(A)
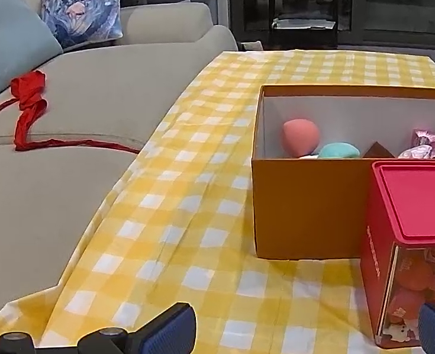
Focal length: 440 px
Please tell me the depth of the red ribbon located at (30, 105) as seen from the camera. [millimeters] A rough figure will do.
876 mm
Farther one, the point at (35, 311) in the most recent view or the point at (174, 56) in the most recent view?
the point at (174, 56) in the most recent view
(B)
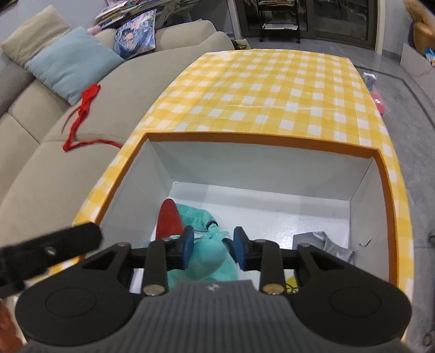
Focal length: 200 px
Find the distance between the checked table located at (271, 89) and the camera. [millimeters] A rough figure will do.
450 mm
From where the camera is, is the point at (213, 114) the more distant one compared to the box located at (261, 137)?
yep
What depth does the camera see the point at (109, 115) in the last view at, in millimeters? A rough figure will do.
564 mm
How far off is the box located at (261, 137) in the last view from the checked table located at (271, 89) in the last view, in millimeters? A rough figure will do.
313 mm
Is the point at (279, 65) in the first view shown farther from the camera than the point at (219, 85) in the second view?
yep
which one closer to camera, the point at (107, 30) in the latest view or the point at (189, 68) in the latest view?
the point at (189, 68) in the latest view
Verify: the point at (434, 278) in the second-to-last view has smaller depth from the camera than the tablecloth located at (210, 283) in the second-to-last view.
yep
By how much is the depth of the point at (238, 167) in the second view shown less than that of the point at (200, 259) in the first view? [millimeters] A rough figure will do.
191 mm
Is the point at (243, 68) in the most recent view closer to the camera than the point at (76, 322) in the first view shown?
nope
